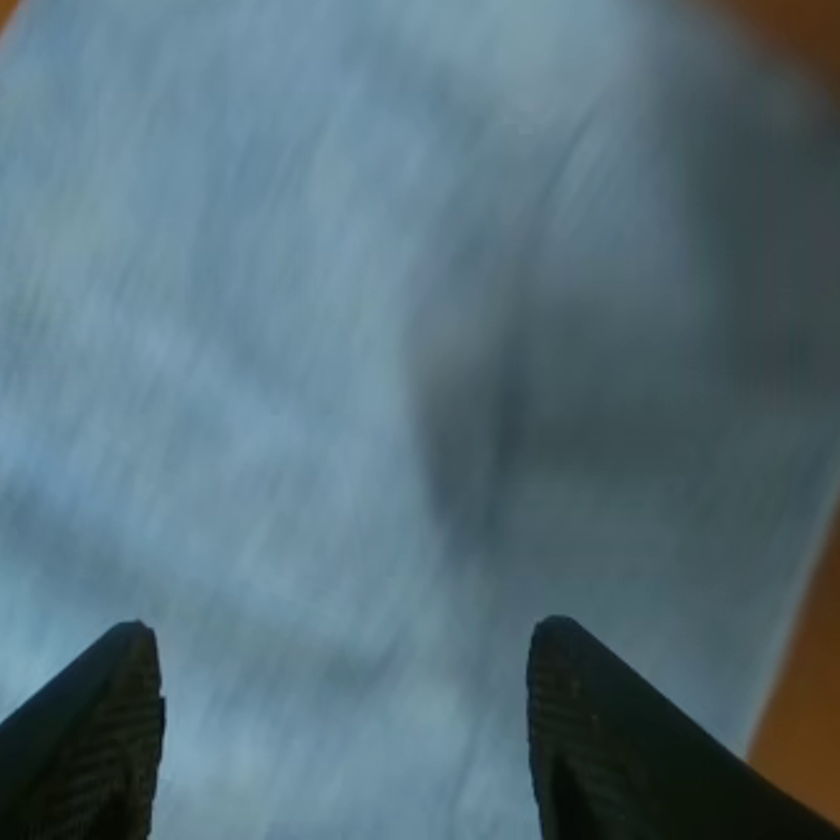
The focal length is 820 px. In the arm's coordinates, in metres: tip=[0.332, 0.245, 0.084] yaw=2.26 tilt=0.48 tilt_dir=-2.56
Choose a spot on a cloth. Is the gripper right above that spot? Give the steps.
Cloth: pixel (332, 350)
Spot straight below the gripper: (311, 552)
Gap right in the image ~ 0.005 m
Gap up in the image ~ 0.047 m
Image right, in the arm's axes = (cos(yaw), sin(yaw)) = (cos(2.26), sin(2.26)) = (-0.636, 0.772)
Image up, in the arm's axes = (-sin(yaw), cos(yaw)) = (-0.772, -0.636)
Move = gap right * image right + gap up * image up = 0.005 * (-0.636, 0.772) + 0.047 * (-0.772, -0.636) = (-0.039, -0.026) m
Target = tip + move = (0.332, 0.245) + (-0.039, -0.026) = (0.293, 0.219) m
Distance to move = sqrt((-0.039)**2 + (-0.026)**2) = 0.047 m
Lined up (within 0.02 m)? 0.047 >= 0.02, so no
